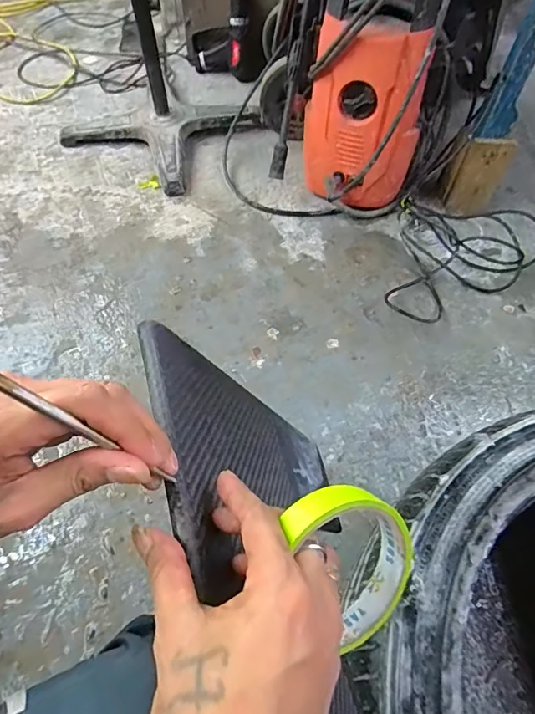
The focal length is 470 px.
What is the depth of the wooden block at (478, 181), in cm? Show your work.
Opposite edges: (491, 139), (455, 214)
Real span ≈ 18.8 cm
Span in pixels = √((491 − 455)² + (214 − 139)²) = 83 px
Depth = focal length × real span ÷ span in pixels = 470 × 18.8 ÷ 83 = 106.5 cm
